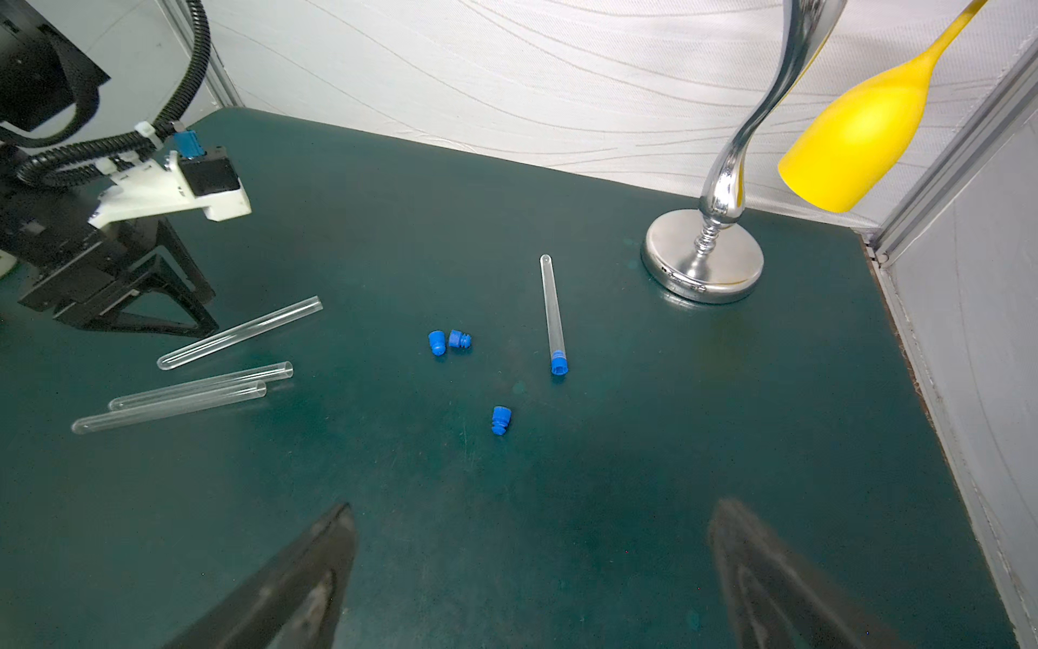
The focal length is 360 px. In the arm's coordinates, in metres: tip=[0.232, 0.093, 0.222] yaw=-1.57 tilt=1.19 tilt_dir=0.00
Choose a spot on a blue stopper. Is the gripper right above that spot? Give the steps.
Blue stopper: at (558, 363)
Where the gripper would land: (524, 611)
Offset right in the picture ≈ 0.029 m
Offset up in the picture ≈ 0.184 m
Picture right, in the arm's axes = (cos(yaw), sin(yaw)) = (cos(-1.57), sin(-1.57)) = (0.001, -1.000)
Picture up, in the arm's axes = (-sin(yaw), cos(yaw)) = (1.000, 0.001)
Move = offset right × picture right + offset up × picture up = 0.029 × (0.001, -1.000) + 0.184 × (1.000, 0.001) = (0.184, -0.029) m
New position = tip + move = (0.232, 0.093) + (0.184, -0.029) = (0.416, 0.064) m
Length of the move = √(0.184² + (-0.029)²) = 0.186 m
Lined up (within 0.02 m)? 0.186 ≥ 0.02, so no
